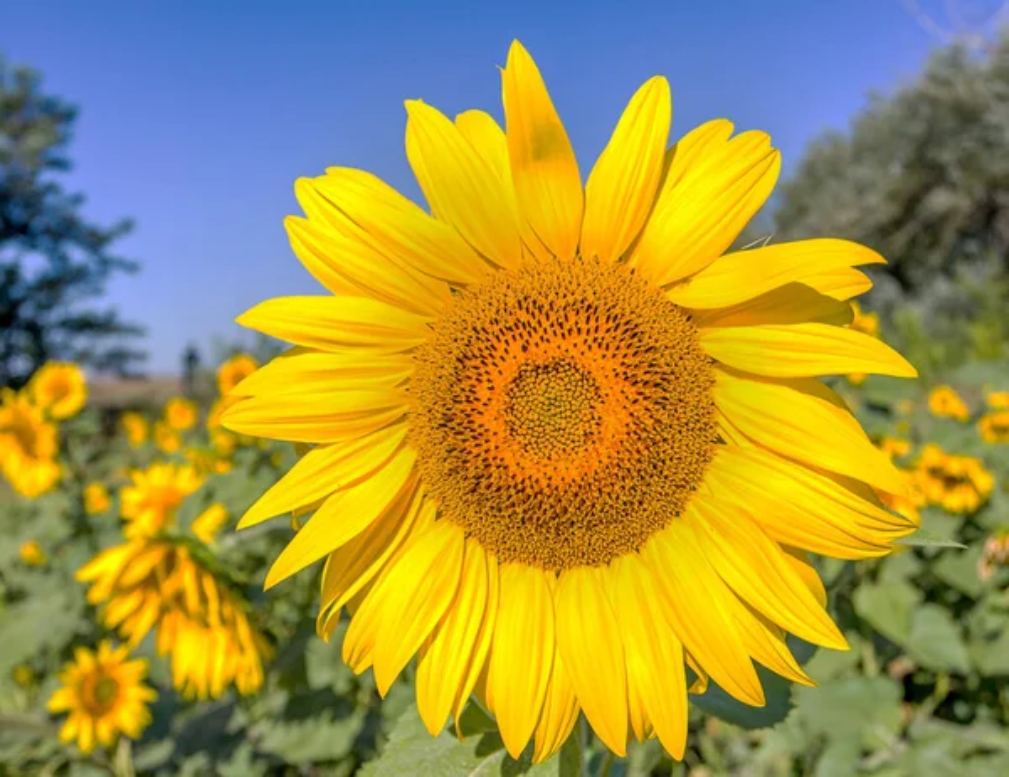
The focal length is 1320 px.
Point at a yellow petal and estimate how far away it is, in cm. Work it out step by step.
Pixel: (540, 157)
Edges: (513, 42), (565, 256)
Size in the image = sqrt((565 - 513)^2 + (256 - 42)^2) = 220 px
Real size: about 7.4 cm
Distance from the camera = focal length * real size / size in the image = 1320 * 7.4 / 220 = 44.4 cm
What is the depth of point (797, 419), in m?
0.446
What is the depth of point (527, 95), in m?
0.438
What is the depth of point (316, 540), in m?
0.460
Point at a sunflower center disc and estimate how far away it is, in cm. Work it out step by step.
Pixel: (562, 414)
Edges: (481, 542), (646, 283)
Size in the image = sqrt((646 - 481)^2 + (542 - 283)^2) = 307 px
Real size: about 11.1 cm
Distance from the camera = focal length * real size / size in the image = 1320 * 11.1 / 307 = 47.7 cm
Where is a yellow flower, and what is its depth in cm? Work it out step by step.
Pixel: (570, 417)
Edges: (409, 105), (742, 700)
Size in the image = sqrt((742 - 409)^2 + (700 - 105)^2) = 682 px
Real size: about 24.2 cm
Distance from the camera = focal length * real size / size in the image = 1320 * 24.2 / 682 = 46.8 cm
